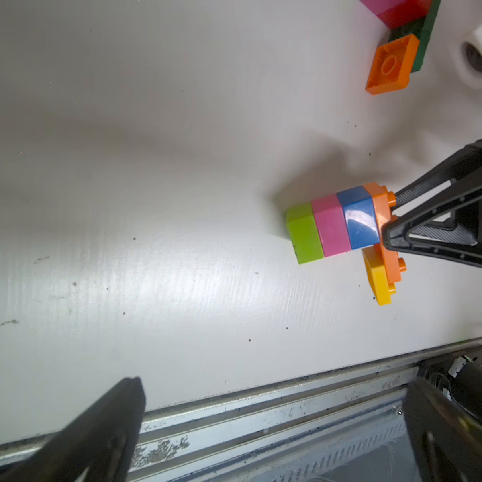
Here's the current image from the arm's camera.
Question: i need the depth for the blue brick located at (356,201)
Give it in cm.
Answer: 18.2

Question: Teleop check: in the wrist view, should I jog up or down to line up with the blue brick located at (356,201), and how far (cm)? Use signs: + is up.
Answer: 2.8

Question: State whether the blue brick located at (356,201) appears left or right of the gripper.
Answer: right

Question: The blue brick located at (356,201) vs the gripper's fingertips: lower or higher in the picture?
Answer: higher

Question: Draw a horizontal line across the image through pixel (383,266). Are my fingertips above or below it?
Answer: below

